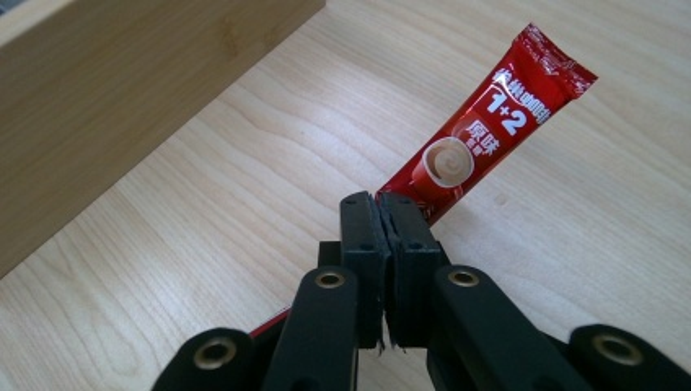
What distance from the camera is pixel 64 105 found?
0.133 metres

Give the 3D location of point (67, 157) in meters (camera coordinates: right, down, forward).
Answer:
(-0.115, -0.016, 0.146)

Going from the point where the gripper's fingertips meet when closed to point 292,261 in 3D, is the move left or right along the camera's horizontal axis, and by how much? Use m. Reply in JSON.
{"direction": "left", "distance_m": 0.031}

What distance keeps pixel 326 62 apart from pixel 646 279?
0.181 m

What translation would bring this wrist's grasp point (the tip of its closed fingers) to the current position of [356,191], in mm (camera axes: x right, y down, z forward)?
(-4, -8, 53)

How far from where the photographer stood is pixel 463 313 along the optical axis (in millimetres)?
60

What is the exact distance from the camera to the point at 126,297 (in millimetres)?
150

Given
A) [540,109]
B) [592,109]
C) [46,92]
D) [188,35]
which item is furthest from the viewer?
[592,109]

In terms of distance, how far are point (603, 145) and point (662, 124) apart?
0.108 feet

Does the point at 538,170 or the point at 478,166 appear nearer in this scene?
the point at 478,166

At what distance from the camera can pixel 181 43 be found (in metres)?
0.157

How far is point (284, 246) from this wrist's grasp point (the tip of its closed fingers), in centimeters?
5.9

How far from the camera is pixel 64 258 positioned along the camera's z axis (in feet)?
0.517

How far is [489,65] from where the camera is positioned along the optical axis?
0.192 m

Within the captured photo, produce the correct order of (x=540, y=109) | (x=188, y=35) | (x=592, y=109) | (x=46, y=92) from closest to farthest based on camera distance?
(x=540, y=109), (x=46, y=92), (x=188, y=35), (x=592, y=109)

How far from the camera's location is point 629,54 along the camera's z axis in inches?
7.51

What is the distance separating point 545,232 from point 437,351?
107 millimetres

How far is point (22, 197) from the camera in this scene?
14.2 centimetres

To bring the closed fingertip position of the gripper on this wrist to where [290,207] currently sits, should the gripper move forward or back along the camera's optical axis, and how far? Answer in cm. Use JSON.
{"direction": "forward", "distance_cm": 5.1}

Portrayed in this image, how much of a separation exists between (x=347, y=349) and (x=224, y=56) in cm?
16.9

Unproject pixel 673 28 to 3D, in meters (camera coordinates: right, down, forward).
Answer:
(0.183, -0.093, 0.197)

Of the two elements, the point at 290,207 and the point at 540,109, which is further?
the point at 290,207

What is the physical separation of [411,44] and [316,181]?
0.100m

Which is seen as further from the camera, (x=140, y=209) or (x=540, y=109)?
(x=140, y=209)

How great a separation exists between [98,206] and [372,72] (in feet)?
0.503

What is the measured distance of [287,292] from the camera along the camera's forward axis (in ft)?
0.486

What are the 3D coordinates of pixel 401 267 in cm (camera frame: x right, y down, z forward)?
(1.2, 1.6, 7.6)
